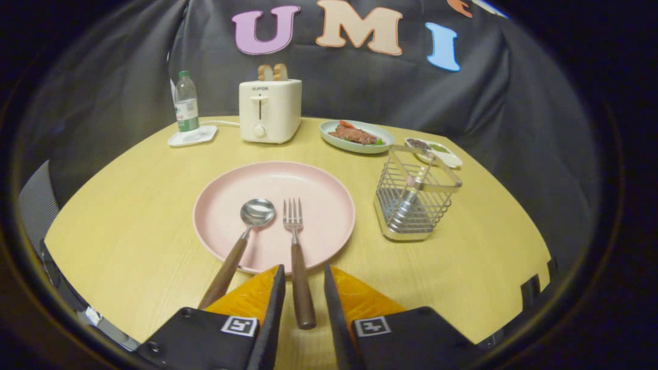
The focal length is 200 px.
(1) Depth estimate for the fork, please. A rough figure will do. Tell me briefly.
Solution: Measured from the camera, the fork is 172 millimeters away.
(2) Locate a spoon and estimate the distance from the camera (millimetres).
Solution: [241, 239], 176 millimeters
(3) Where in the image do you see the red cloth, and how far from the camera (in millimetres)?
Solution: I can't see the red cloth here.
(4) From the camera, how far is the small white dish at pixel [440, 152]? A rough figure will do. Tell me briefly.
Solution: From the lens, the small white dish at pixel [440, 152] is about 540 millimeters away.
